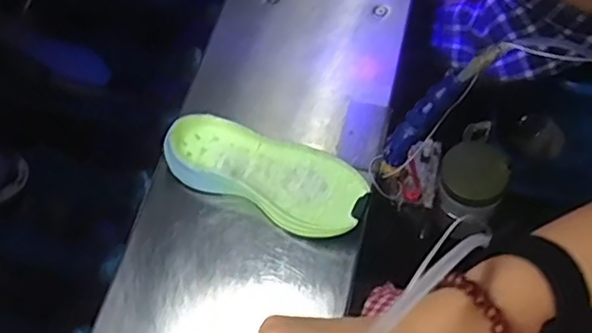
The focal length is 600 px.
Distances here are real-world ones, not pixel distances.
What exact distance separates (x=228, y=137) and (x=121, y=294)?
19.7 centimetres

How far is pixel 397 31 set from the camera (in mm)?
763

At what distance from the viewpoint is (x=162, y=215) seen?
0.65 metres

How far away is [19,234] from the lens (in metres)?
0.74

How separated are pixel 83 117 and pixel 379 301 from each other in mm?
441

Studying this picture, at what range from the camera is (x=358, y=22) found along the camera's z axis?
30.41 inches

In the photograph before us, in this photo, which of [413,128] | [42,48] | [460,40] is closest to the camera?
[413,128]

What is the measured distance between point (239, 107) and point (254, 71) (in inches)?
2.06

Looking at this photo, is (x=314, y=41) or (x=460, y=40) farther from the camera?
(x=460, y=40)

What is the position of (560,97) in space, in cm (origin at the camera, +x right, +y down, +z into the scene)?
(51.3, -13.3, 117.3)

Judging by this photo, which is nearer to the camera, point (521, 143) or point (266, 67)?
point (266, 67)

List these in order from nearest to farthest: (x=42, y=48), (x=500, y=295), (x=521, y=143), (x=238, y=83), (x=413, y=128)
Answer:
(x=500, y=295)
(x=413, y=128)
(x=238, y=83)
(x=42, y=48)
(x=521, y=143)

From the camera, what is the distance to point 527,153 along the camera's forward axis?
1261mm

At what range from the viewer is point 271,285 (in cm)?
59.6

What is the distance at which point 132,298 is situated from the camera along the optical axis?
24.03 inches

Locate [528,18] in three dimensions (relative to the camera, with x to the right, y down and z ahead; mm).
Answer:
(340, -216, 882)

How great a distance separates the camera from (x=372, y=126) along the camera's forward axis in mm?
685

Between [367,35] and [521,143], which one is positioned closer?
[367,35]

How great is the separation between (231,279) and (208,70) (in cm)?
28.7

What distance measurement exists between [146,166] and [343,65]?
27.3 cm

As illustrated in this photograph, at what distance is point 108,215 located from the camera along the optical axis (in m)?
0.75

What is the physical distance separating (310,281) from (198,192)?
6.15 inches

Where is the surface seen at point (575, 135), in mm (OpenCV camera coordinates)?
(562, -62, 1212)
